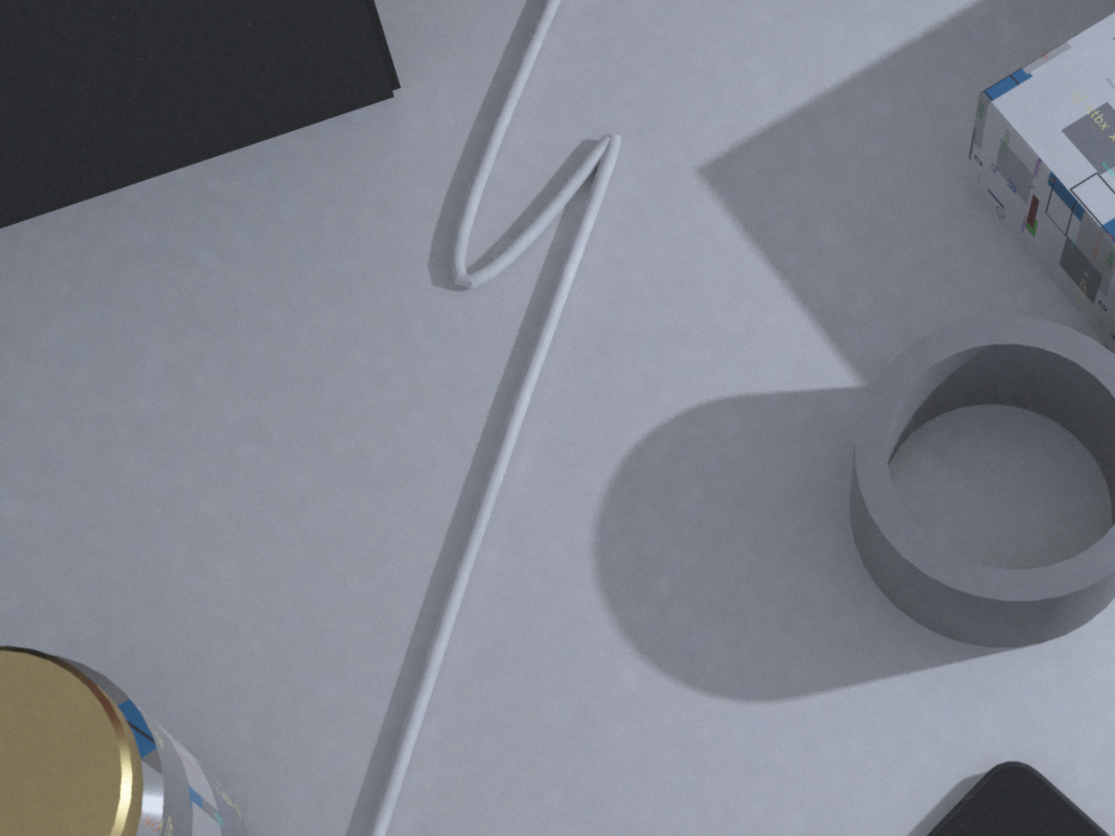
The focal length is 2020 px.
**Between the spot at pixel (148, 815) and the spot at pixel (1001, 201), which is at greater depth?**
spot at pixel (1001, 201)

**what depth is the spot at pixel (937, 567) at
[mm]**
617

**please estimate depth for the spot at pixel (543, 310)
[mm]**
719

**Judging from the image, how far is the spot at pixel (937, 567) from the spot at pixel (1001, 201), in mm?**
155

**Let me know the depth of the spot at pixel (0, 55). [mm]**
668

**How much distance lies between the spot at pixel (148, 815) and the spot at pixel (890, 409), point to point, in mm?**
260

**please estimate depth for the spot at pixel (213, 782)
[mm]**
626

